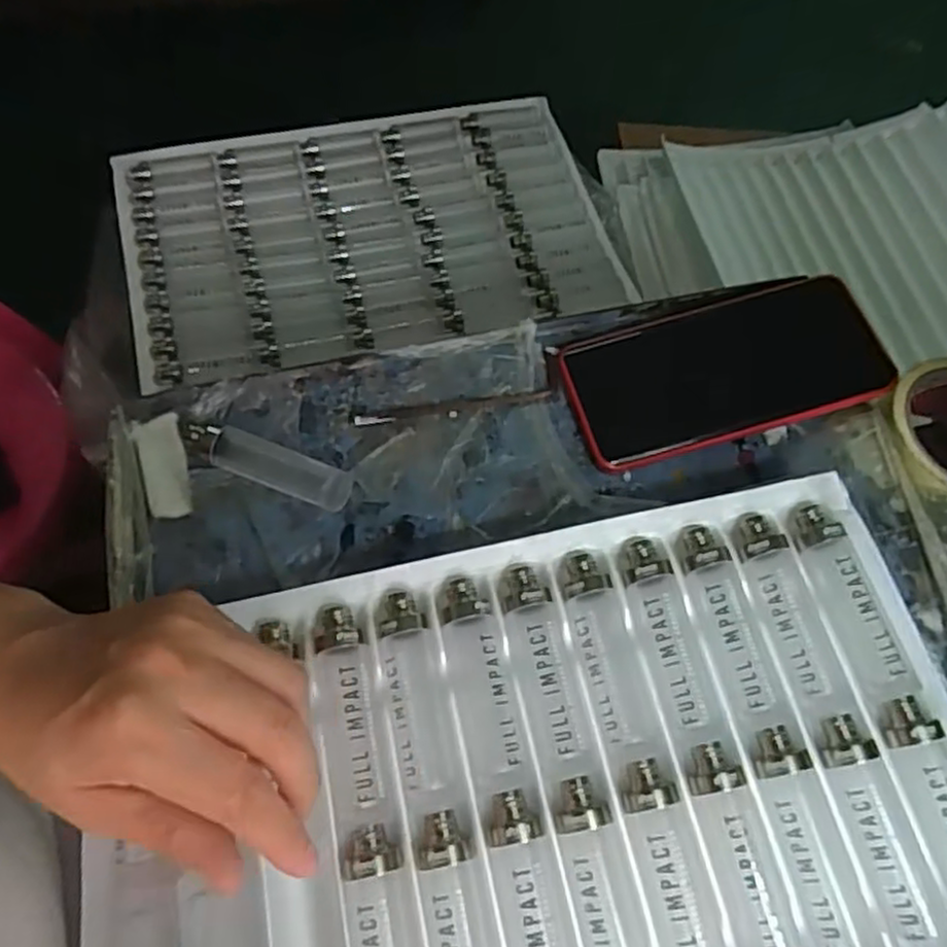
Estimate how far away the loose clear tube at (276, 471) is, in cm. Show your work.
Edges: (181, 435), (351, 493)
Real span: about 9.0 cm
Span in pixels = sqrt((351 - 181)^2 + (493 - 435)^2) = 180 px
Focal length: about 740 px
Distance = focal length * real span / span in pixels = 740 * 9.0 / 180 = 37.0 cm
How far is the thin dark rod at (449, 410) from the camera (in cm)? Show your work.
Edges: (349, 420), (551, 395)
Real span: about 10.8 cm
Span in pixels = sqrt((551 - 349)^2 + (420 - 395)^2) = 204 px
Distance = focal length * real span / span in pixels = 740 * 10.8 / 204 = 39.2 cm
